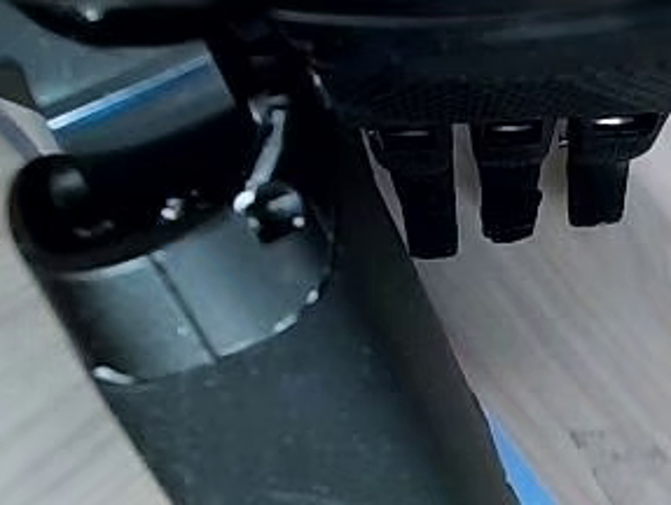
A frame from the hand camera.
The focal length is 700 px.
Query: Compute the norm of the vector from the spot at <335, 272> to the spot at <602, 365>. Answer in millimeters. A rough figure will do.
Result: around 154 millimeters
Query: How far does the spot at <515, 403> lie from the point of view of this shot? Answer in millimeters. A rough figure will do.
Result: around 228 millimeters
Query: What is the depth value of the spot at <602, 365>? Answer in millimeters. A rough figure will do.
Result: around 194 millimeters
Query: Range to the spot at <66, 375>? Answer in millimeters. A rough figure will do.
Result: around 301 millimeters
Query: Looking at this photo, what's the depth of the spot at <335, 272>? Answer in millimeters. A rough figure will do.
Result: around 65 millimeters
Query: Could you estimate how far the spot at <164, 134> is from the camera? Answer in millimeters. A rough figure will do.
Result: around 61 millimeters
